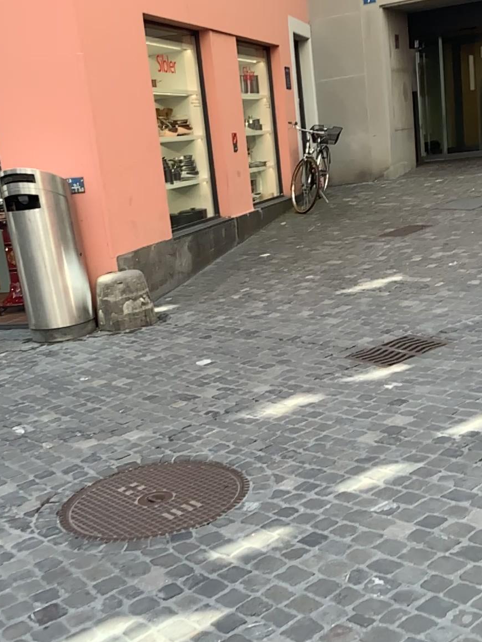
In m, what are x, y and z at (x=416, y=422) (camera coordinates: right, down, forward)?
(0.78, 0.45, 3.90)

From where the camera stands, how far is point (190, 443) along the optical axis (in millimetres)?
4080

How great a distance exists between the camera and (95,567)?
2970 millimetres

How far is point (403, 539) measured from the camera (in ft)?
9.30

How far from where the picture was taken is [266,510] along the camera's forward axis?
323 cm

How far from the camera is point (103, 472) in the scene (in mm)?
3859

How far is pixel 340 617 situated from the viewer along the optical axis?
96.0 inches

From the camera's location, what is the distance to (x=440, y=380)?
4.43 m

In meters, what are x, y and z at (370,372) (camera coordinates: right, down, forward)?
(0.70, 0.28, 4.76)

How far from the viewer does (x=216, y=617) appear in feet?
8.36

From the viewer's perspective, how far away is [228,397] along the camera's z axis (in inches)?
186
